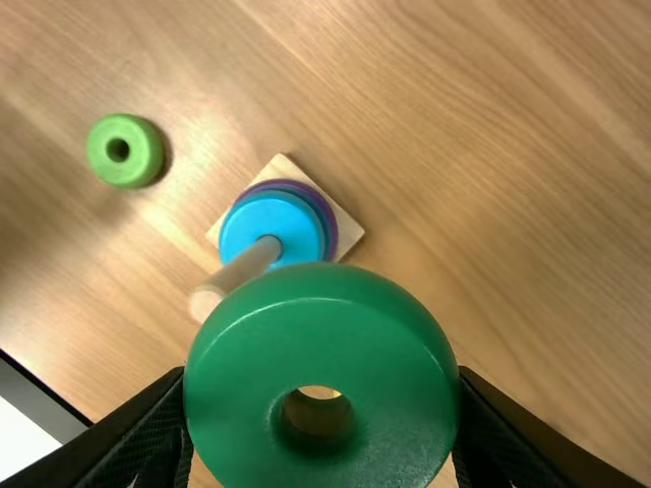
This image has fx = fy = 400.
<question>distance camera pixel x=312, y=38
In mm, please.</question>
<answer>280 mm</answer>
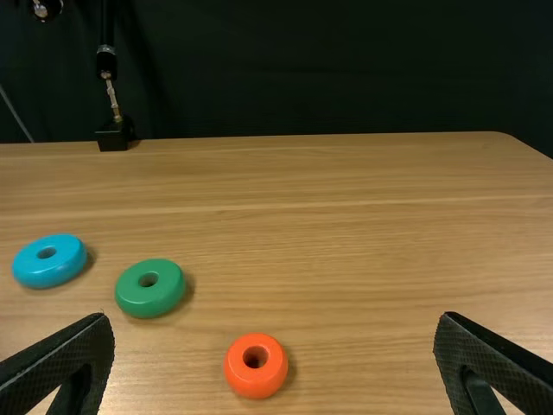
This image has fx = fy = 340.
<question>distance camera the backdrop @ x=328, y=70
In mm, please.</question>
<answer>630 mm</answer>
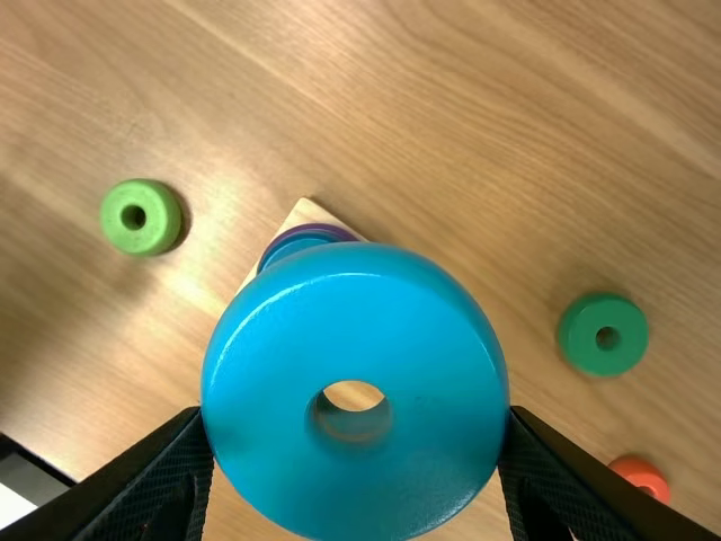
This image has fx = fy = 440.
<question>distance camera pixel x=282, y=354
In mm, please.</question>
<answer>81 mm</answer>
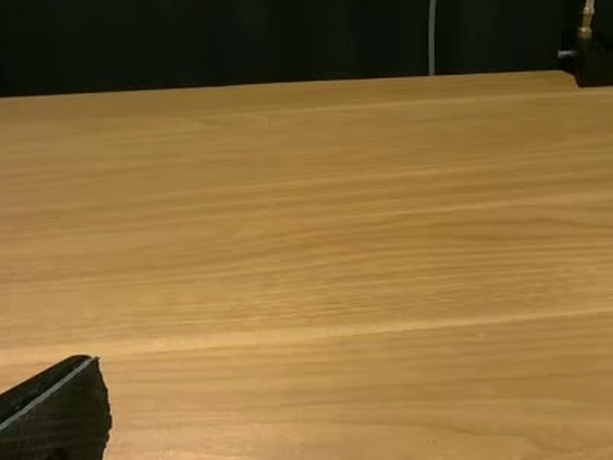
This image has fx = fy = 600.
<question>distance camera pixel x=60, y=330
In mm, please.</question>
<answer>339 mm</answer>
